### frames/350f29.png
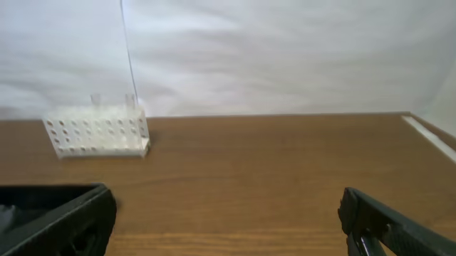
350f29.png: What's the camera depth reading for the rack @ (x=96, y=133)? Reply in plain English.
The camera is separated from the rack @ (x=96, y=133) by 45.7 centimeters.

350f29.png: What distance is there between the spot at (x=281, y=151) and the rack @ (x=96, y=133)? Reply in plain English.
The 3D distance between the spot at (x=281, y=151) and the rack @ (x=96, y=133) comes to 37.4 centimeters.

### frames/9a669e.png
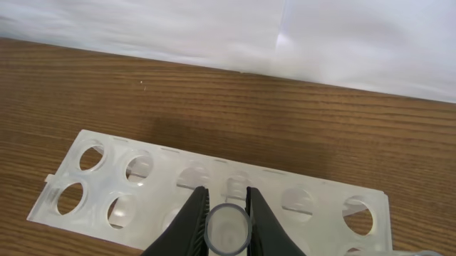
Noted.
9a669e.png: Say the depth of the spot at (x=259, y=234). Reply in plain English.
The depth of the spot at (x=259, y=234) is 6.8 centimeters.

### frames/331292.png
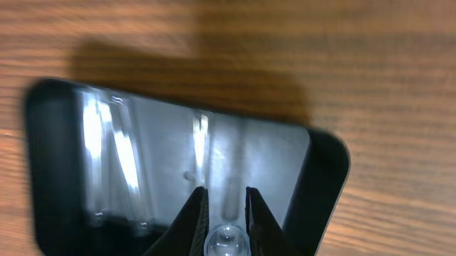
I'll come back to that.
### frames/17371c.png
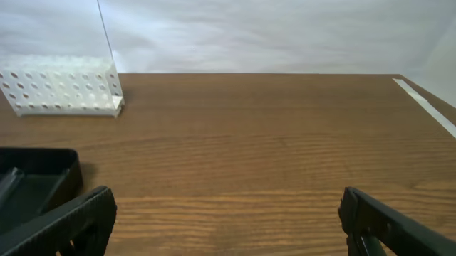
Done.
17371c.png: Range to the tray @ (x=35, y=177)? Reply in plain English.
The tray @ (x=35, y=177) is at a depth of 30.8 centimeters.

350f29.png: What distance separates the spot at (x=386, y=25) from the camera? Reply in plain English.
The z-distance from the camera to the spot at (x=386, y=25) is 55.5 centimeters.

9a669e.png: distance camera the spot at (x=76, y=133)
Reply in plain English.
The z-distance from the camera to the spot at (x=76, y=133) is 24.9 centimeters.

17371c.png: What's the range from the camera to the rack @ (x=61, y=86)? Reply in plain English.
The photo places the rack @ (x=61, y=86) at a depth of 39.8 centimeters.

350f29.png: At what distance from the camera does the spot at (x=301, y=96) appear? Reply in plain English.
Relative to the camera, the spot at (x=301, y=96) sits at a depth of 63.7 centimeters.

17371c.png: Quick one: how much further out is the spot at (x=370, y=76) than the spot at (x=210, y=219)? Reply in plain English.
The depth gap between the spot at (x=210, y=219) and the farther spot at (x=370, y=76) is 35.5 centimeters.

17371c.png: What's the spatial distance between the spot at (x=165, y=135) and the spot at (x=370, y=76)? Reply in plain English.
From the spot at (x=165, y=135) to the spot at (x=370, y=76) it is 56.7 centimeters.

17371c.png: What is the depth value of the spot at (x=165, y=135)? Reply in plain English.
The spot at (x=165, y=135) lies at roughly 39.1 centimeters from the camera.

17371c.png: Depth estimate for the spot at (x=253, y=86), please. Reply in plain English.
In camera coordinates, the spot at (x=253, y=86) has a depth of 54.9 centimeters.

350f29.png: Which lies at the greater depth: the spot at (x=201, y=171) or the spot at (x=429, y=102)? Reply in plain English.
Seen from the camera, of the spot at (x=201, y=171) and the spot at (x=429, y=102) the further one is the spot at (x=429, y=102).

